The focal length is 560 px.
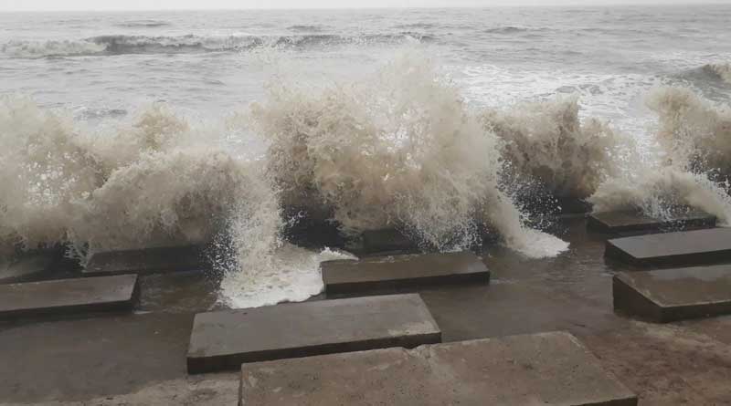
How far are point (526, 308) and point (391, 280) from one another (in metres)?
0.86

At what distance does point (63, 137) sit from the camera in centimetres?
493

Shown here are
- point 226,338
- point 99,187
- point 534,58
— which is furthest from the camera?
point 534,58

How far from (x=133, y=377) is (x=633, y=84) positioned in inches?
544

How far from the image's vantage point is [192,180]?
179 inches

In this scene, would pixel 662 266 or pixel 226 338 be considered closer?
pixel 226 338

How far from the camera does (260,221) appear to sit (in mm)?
4492

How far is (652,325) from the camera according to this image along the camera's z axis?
10.2 feet

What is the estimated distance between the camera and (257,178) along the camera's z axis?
4762mm

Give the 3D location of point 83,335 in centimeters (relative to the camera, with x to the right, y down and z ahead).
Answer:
(-158, 74, 315)

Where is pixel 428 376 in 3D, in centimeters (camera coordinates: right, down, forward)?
(26, 72, 233)

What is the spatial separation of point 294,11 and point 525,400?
6940 cm

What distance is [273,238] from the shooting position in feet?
14.4

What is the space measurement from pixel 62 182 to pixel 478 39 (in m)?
23.2

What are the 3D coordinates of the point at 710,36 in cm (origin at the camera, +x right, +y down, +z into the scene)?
(1736, -841, 2830)

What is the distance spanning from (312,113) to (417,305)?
8.53ft

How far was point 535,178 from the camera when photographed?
18.6 feet

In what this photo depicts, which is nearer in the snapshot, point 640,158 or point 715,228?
point 715,228

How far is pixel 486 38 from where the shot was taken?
85.0 ft

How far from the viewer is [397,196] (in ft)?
15.9

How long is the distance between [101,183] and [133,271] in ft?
4.36

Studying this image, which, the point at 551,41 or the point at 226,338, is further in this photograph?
the point at 551,41

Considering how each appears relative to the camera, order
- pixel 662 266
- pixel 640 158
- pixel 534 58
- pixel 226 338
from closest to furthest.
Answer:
1. pixel 226 338
2. pixel 662 266
3. pixel 640 158
4. pixel 534 58
